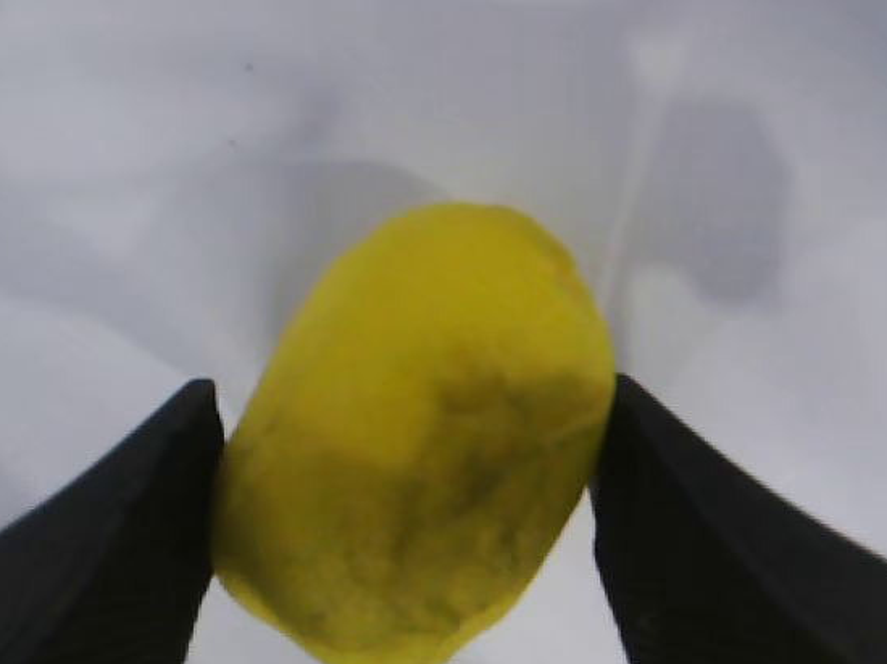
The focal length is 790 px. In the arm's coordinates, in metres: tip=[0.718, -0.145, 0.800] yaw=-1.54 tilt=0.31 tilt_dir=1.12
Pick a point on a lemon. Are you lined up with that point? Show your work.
Lemon: at (418, 432)
Spot straight below the gripper: (404, 431)
Offset right in the picture ≈ 0.008 m
Offset up in the picture ≈ 0.012 m
Picture right, in the arm's axes = (cos(yaw), sin(yaw)) = (cos(-1.54), sin(-1.54)) = (0.031, -1.000)
Picture up, in the arm's axes = (-sin(yaw), cos(yaw)) = (1.000, 0.031)
Move = offset right × picture right + offset up × picture up = 0.008 × (0.031, -1.000) + 0.012 × (1.000, 0.031) = (0.012, -0.008) m
New position = tip + move = (0.718, -0.145) + (0.012, -0.008) = (0.730, -0.153) m
Length of the move = √(0.012² + (-0.008)²) = 0.014 m
Lined up (within 0.02 m)? 0.014 < 0.02, so yes
